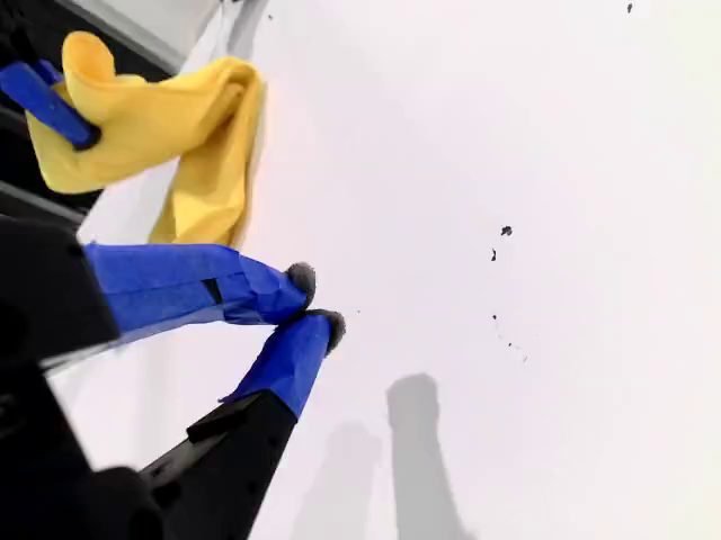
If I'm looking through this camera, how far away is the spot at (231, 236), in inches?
12.3 inches or so.

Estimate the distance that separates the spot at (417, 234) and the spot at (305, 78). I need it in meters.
My estimate is 0.173 meters.

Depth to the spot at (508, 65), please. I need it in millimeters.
Somewhere near 172 millimeters.

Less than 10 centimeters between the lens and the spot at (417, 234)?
No.

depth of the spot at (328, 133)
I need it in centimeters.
I'd say 26.1 centimeters.

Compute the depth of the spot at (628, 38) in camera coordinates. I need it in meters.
0.140 meters or so.

